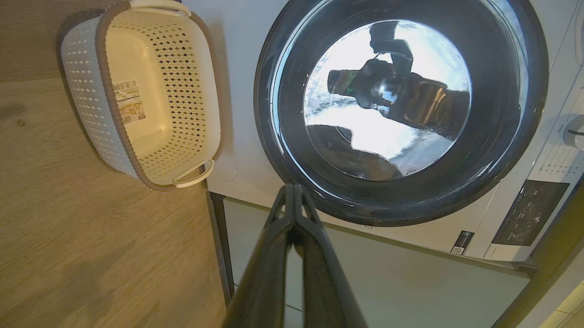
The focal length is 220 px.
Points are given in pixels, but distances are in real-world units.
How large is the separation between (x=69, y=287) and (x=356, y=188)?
0.59 metres

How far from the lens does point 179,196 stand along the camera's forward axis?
62.1cm

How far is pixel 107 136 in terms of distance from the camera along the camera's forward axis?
1.114 ft

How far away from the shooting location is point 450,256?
0.49 meters

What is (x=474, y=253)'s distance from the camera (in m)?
0.46

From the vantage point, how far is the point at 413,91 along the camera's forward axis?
414 mm

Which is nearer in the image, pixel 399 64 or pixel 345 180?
pixel 399 64

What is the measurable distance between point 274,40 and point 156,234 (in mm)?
544

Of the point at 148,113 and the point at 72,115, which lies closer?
the point at 72,115

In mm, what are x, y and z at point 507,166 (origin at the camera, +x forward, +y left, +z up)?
(357, -361, -12)

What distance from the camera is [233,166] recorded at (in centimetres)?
61.9

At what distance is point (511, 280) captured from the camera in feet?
1.49

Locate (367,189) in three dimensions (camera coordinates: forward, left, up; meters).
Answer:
(0.479, -0.163, -0.065)

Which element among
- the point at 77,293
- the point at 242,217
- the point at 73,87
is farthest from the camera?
the point at 242,217

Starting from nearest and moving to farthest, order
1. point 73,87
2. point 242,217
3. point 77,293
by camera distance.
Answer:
point 73,87, point 77,293, point 242,217

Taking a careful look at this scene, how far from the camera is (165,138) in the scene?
531mm

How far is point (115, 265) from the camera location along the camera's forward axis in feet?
1.54

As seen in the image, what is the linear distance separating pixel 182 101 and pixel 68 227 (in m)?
0.32

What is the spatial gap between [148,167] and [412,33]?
0.55 m

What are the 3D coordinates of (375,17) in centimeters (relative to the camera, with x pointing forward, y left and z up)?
(38.7, -14.9, 25.2)

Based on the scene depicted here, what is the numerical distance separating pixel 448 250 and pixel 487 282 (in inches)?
4.95

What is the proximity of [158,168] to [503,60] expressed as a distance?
2.075ft
